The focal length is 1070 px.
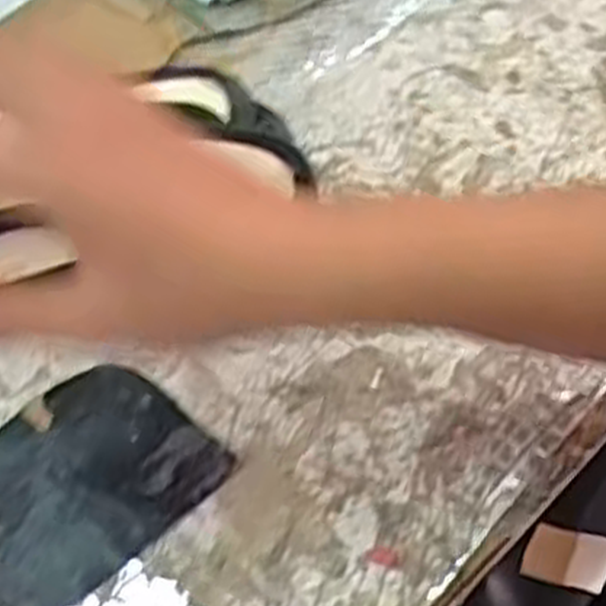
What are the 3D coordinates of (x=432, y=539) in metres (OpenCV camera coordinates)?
(0.051, 0.094, 0.418)

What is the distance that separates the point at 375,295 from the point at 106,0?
0.926ft

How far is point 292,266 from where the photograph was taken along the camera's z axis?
35.4cm

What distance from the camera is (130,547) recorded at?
43.0cm

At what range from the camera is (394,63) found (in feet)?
1.786

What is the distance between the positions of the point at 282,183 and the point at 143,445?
0.126m

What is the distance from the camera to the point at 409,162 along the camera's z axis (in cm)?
51.1

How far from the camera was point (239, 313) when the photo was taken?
365 millimetres

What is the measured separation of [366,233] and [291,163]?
0.442 feet

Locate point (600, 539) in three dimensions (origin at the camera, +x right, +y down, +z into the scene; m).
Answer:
(0.140, 0.111, 0.485)

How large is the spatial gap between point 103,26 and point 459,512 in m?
0.308

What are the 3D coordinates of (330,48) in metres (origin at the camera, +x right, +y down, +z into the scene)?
(0.015, -0.129, 0.546)

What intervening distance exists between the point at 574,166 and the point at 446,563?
0.204 meters

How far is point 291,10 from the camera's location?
558mm

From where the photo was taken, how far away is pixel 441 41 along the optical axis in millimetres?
546

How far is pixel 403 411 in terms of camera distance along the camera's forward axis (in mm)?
446

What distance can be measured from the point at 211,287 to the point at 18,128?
8.0 centimetres

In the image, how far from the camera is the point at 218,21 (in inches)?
21.97
